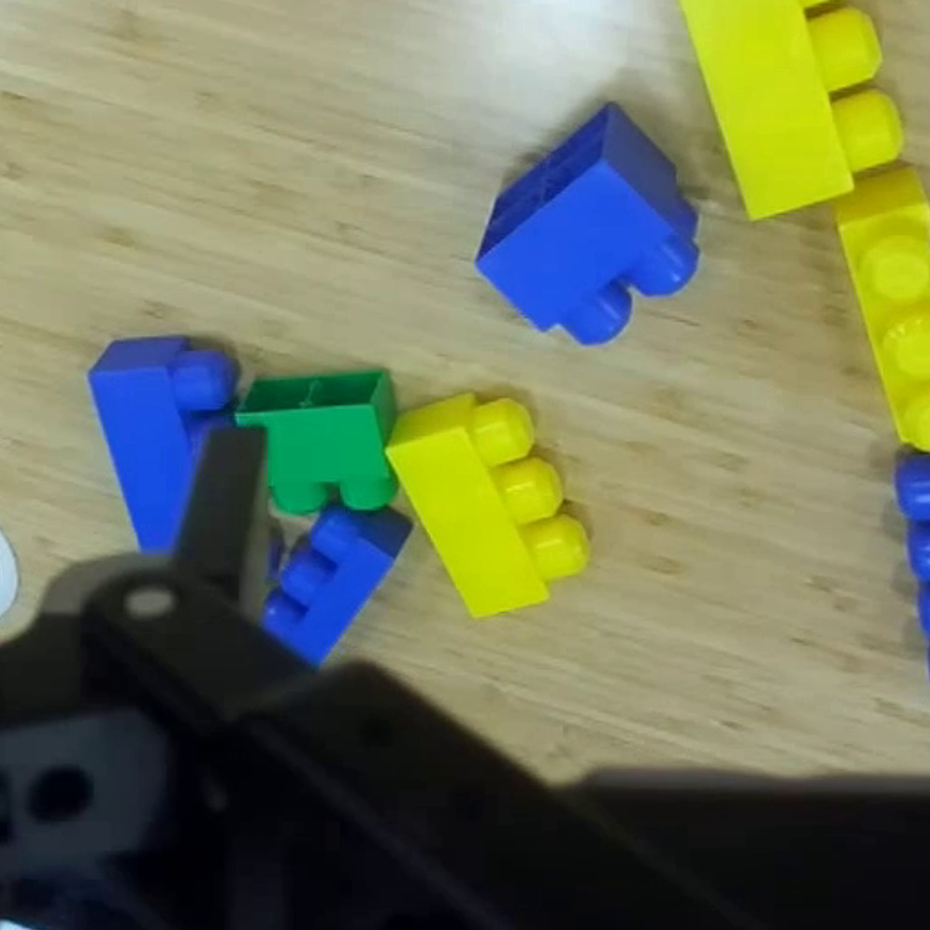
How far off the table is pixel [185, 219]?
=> Its height is 0.0 cm.
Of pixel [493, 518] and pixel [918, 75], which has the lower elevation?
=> It's pixel [918, 75].
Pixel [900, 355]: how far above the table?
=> Its height is 6.1 cm.
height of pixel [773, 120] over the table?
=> Its height is 3.4 cm.
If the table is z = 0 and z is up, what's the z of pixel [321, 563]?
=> Its height is 2.2 cm.
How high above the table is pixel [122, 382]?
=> Its height is 2.8 cm.
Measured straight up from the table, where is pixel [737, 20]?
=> It's 3.4 cm up.
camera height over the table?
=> The camera is at 50.1 cm.
